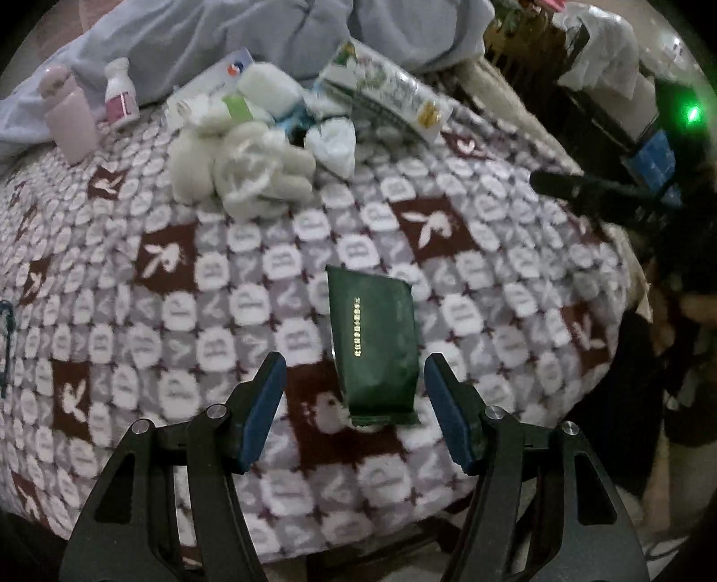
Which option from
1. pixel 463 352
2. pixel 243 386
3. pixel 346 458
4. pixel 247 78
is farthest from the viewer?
pixel 247 78

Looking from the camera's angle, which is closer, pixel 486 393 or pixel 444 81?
pixel 486 393

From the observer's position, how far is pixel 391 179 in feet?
0.698

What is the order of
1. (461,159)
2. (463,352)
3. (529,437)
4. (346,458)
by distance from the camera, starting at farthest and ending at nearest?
(461,159) → (463,352) → (346,458) → (529,437)

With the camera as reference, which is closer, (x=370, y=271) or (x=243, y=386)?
(x=243, y=386)

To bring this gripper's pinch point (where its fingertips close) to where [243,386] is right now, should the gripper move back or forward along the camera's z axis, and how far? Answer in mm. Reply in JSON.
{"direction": "back", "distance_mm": 41}

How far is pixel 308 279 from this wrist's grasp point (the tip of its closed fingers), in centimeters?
6.3

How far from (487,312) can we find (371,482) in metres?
0.121

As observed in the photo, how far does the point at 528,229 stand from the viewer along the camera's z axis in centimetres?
20.3

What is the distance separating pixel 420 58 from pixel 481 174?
6.90 inches

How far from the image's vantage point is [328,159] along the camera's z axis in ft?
0.654

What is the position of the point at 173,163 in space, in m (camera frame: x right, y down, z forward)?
(-0.134, -0.095, 0.156)

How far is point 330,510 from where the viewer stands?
10.5 centimetres

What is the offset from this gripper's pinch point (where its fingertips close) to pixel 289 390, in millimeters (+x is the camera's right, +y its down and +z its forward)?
(-33, 16, 4)

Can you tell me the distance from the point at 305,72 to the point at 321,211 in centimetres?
21.4

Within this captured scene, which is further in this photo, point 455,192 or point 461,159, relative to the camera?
point 461,159

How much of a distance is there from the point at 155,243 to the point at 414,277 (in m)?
0.188

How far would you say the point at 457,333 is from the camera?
15.3 centimetres

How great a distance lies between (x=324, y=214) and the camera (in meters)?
0.193

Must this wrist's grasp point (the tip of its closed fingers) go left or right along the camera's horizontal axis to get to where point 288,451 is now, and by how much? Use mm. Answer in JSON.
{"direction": "left", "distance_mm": 33}

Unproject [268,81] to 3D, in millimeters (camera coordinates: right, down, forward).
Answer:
(-72, -177, 173)

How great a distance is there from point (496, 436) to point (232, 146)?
21.5cm

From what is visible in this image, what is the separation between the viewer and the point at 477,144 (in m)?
0.263

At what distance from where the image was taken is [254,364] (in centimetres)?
14.0

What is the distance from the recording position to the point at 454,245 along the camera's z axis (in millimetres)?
184

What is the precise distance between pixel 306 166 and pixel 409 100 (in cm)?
11.1

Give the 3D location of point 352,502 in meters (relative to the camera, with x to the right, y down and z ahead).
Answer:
(-0.001, 0.104, 0.108)
